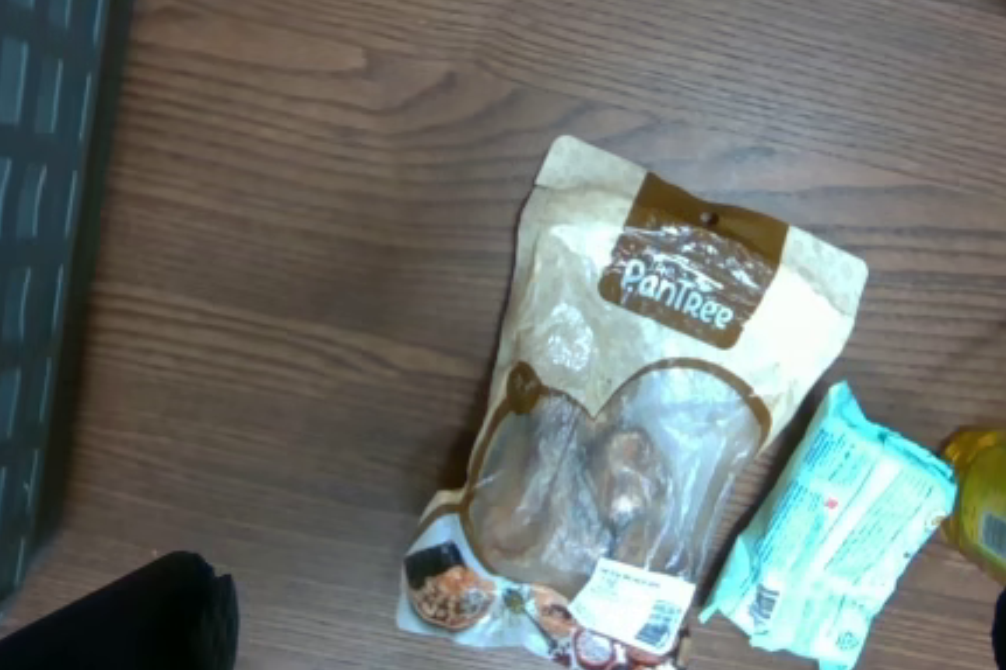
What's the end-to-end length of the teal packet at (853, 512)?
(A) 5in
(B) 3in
(A)
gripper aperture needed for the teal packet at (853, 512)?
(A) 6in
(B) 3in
(B)
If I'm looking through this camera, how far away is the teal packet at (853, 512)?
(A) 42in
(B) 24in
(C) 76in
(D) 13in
(D)
